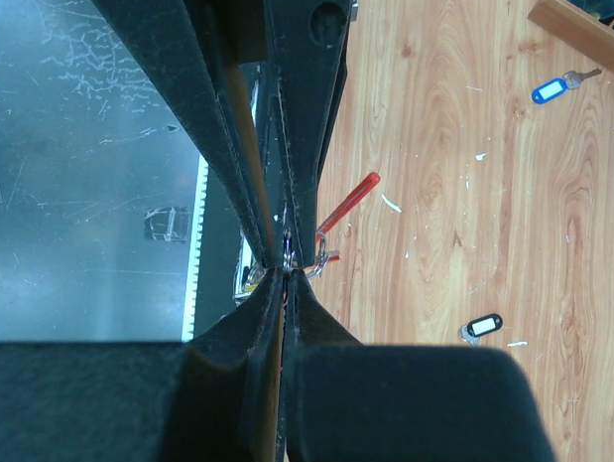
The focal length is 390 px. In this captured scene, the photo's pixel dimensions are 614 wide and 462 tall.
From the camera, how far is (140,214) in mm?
507

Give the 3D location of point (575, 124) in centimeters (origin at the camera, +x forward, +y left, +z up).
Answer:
(52.3, -36.7, 14.5)

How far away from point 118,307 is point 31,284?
12.1 centimetres

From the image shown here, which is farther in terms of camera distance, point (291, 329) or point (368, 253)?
point (368, 253)

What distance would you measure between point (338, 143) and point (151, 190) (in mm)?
257

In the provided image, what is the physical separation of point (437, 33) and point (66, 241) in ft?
1.886

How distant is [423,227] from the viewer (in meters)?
0.514

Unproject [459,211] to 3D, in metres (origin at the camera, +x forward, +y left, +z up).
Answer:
(0.516, -0.204, 0.027)

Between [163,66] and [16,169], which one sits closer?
[163,66]

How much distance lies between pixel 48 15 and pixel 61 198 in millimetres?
251

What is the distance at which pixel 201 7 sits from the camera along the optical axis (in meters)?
0.085

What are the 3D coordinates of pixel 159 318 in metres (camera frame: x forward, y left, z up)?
(0.504, 0.194, -0.115)

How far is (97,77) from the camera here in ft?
1.682

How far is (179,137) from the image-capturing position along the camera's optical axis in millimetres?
511

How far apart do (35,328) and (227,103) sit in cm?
54.9

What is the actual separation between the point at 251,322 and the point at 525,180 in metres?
0.535

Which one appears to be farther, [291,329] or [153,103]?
[153,103]

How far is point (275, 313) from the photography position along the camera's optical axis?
0.099 m

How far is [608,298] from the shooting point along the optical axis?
515 millimetres

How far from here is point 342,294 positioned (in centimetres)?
51.0

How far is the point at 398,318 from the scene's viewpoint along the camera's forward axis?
0.509 m
